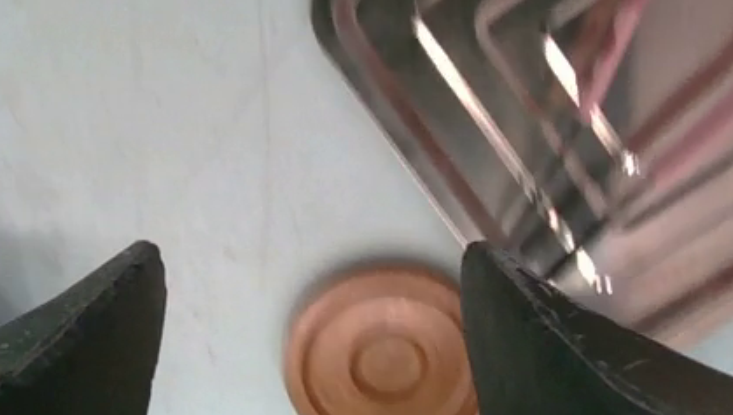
**Question:** I'd like to know which is nearer the camera: point x=429, y=221 or point x=151, y=277.
**Answer:** Point x=151, y=277.

**Question:** Can you tell how far point x=403, y=153 is from the camera in mm?
**Answer:** 370 millimetres.

**Question:** Point x=62, y=181 is less than 170 millimetres from camera, true?
**Answer:** Nope.

**Question:** Tell me how far into the scene point x=663, y=333 sits, measured from the camera. [mm]
**Answer:** 396 millimetres.

**Question:** How far does point x=14, y=48 lie from the point of view of this shot in mm?
**Answer:** 355 millimetres.

